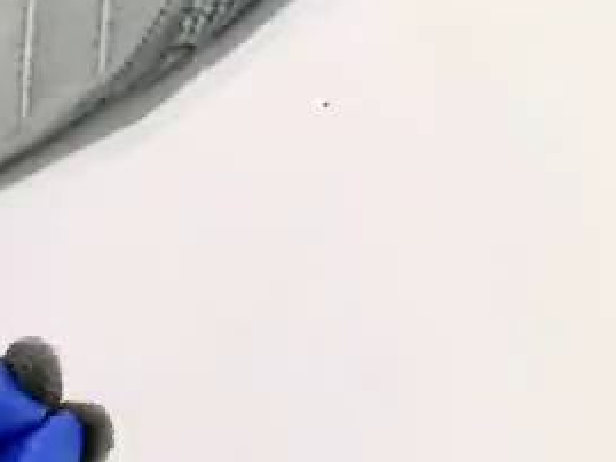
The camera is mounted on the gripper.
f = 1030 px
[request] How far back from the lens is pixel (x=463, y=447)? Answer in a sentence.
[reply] Pixel (x=463, y=447) sits about 137 millimeters away.
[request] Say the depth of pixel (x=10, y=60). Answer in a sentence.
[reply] It's about 231 millimeters away.
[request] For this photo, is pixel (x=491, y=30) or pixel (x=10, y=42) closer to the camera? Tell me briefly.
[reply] Pixel (x=491, y=30), I think.
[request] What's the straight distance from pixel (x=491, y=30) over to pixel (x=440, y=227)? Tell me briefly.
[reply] 30 millimeters or so.
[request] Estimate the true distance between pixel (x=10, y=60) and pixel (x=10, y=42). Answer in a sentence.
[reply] I get 5 millimeters.
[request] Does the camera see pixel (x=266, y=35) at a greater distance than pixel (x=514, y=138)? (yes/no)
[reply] Yes
